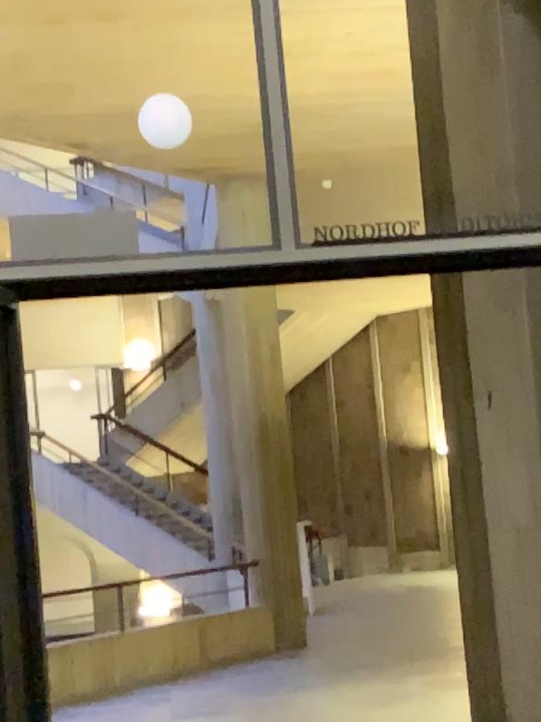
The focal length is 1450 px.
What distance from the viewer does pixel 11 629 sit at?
137 inches

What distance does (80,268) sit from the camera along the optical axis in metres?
4.08

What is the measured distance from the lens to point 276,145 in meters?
4.11

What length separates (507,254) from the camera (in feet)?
12.9
